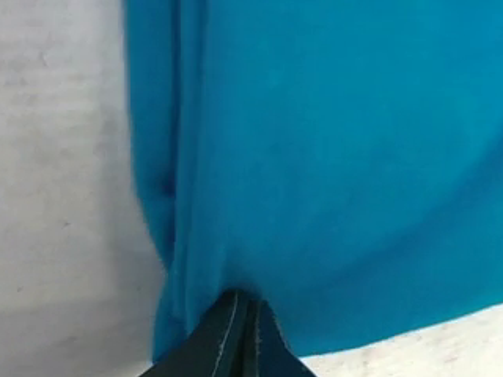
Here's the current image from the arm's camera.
For the fingers to line up with the teal fabric at (423, 79), the hand should shift 4.2 cm to the right.
Depth-wise, along the approach, the teal fabric at (423, 79) lies in front of the fingers by 4.4 cm.
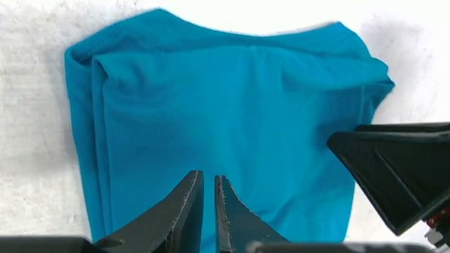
For the fingers to line up with the teal fabric at (173, 96), the hand should shift 2.1 cm to the left.
Depth-wise, along the approach, the teal fabric at (173, 96) lies in front of the fingers by 5.1 cm.
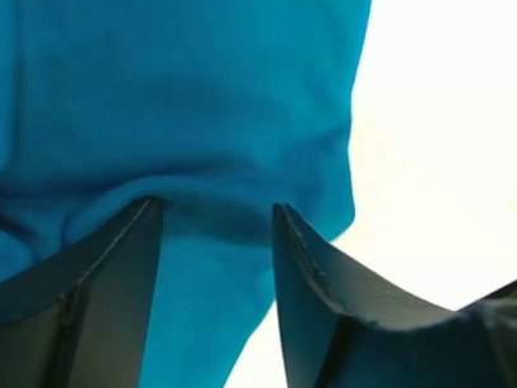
For the fingers to line up with the teal fabric at (75, 30), the hand should shift 3.6 cm to the left.
Depth-wise, along the approach, the teal fabric at (75, 30) lies in front of the fingers by 2.6 cm.
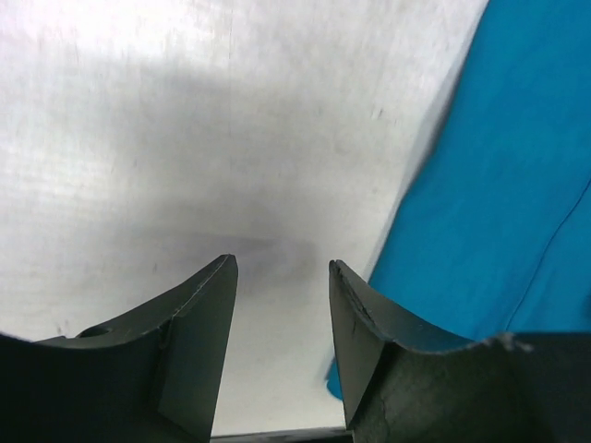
For the fingers to line up with the teal fabric at (485, 256), the hand should shift 11.1 cm to the right.
Depth-wise, along the approach, the teal fabric at (485, 256) lies in front of the fingers by 3.4 cm.
